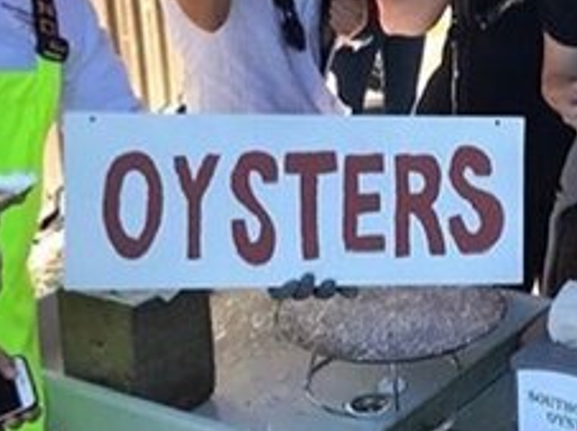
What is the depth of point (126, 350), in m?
1.960
